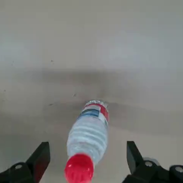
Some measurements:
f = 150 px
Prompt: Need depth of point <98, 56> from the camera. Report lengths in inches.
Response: 13.6 inches

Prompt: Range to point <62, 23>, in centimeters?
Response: 34.5 centimeters

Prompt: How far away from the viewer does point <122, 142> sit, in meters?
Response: 0.374 meters

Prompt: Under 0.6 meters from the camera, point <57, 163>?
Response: Yes

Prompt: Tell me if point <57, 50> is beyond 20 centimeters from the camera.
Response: Yes

